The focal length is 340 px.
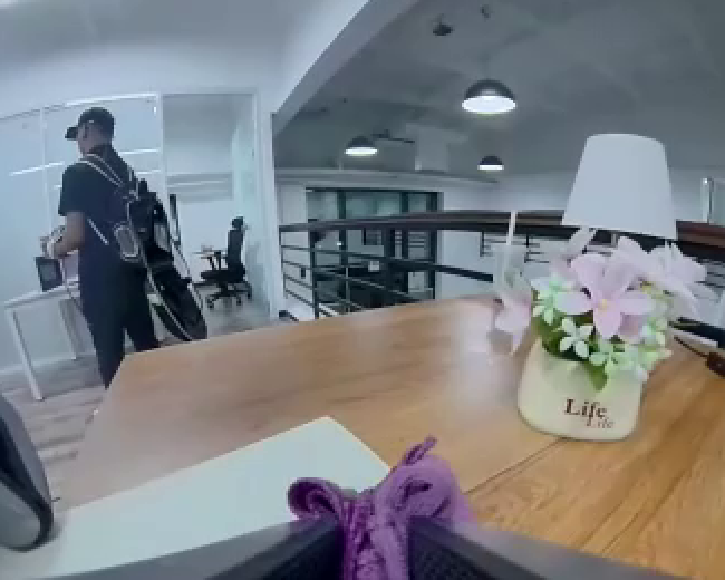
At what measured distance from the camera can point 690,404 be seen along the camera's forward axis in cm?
30.1

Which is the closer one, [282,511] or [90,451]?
[282,511]

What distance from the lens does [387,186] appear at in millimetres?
5838

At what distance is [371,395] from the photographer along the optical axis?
38.5cm

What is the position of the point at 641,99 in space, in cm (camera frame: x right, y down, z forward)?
(362.6, -275.7, 357.1)

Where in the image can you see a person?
(114, 255)

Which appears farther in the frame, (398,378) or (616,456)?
(398,378)

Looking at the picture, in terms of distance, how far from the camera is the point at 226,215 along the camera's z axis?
4.563 metres

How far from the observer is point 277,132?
3.849 meters

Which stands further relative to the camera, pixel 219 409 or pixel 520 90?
pixel 520 90

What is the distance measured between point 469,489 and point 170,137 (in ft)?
15.627

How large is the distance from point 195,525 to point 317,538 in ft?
0.333

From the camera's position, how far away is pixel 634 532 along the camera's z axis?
0.515 feet

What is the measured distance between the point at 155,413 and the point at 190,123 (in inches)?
170.12

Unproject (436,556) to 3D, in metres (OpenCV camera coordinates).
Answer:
(0.021, 0.075, 0.076)

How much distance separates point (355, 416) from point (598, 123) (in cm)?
597.5

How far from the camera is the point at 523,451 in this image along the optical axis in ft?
0.866

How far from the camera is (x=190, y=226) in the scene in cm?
442.7
